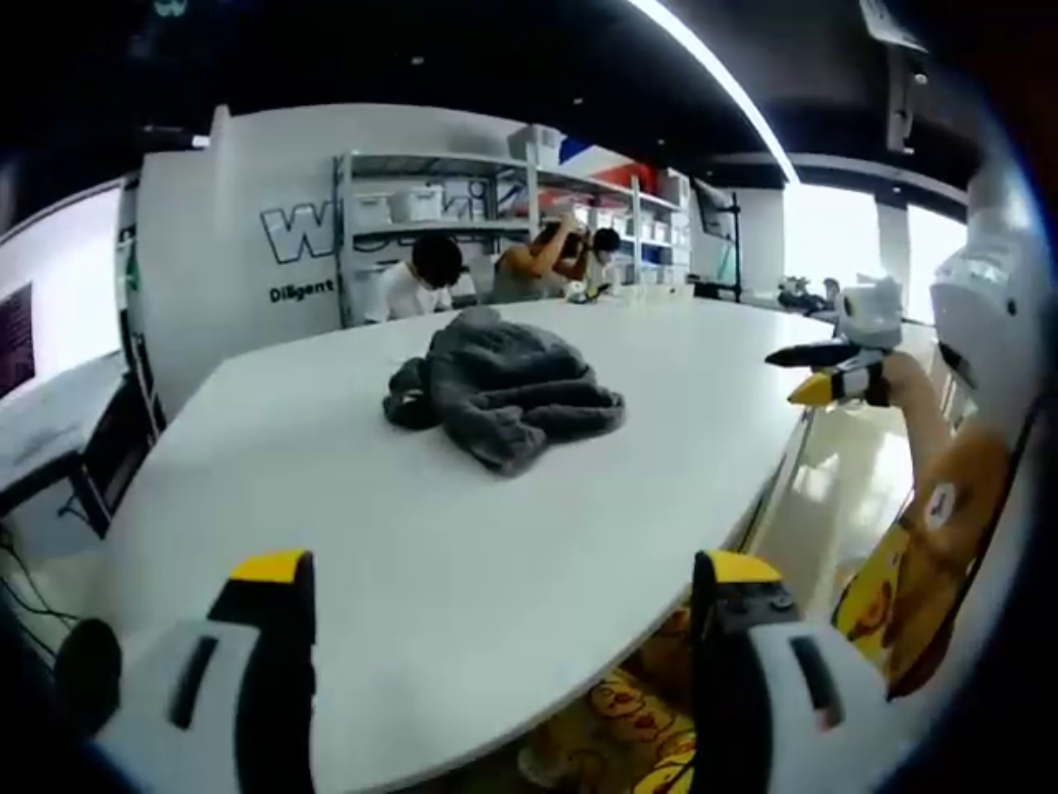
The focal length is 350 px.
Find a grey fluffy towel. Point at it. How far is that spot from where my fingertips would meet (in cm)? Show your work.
Where the fingertips would meet: at (514, 532), depth ≈ 12.4 cm
Grey fluffy towel: at (508, 389), depth ≈ 34.5 cm
Ahead = object depth - fingertip depth = 34.5 - 12.4 = 22.1 cm
Right of the fingertips ≈ -1.1 cm
Down from the fingertips ≈ -5.9 cm
Total distance = sqrt(ahead^2 + right^2 + down^2) = sqrt(22.1^2 + (-1.1)^2 + (-5.9)^2) = 22.9 cm
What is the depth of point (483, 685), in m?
0.118
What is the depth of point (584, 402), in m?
0.359
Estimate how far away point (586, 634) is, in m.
0.144
